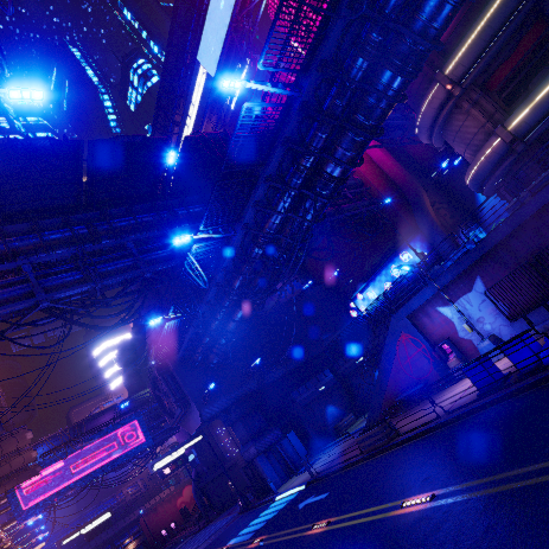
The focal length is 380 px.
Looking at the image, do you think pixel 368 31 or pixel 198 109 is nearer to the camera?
pixel 368 31

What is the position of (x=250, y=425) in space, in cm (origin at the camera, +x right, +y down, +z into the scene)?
(-191, 1240, 3050)

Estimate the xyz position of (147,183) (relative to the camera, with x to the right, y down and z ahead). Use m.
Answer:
(-7.48, -5.33, 22.94)

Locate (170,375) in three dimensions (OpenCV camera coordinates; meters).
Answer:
(-8.19, 8.02, 29.71)

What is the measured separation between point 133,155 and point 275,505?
2210 centimetres

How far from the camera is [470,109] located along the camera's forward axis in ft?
70.8

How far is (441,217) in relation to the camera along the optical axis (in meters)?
33.1

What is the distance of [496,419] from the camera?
10840 millimetres

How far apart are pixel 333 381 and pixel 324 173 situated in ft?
77.7

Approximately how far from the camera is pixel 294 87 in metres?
14.1

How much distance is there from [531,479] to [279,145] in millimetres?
13435

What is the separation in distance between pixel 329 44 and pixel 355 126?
3.19 metres

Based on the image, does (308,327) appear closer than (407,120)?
No

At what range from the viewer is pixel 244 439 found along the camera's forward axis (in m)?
30.5

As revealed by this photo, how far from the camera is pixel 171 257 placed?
72.9 feet

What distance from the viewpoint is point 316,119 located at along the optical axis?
15.8 metres

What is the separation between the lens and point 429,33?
12.8 metres

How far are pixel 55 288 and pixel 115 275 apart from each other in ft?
9.04

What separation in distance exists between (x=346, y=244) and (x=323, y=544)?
3187cm

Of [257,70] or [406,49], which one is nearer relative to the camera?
[406,49]

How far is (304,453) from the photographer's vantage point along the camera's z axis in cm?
2978

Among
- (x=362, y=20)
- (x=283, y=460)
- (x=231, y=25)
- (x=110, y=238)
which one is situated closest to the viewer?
(x=362, y=20)

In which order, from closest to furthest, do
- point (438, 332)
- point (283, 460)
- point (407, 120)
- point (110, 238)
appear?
point (438, 332), point (110, 238), point (283, 460), point (407, 120)
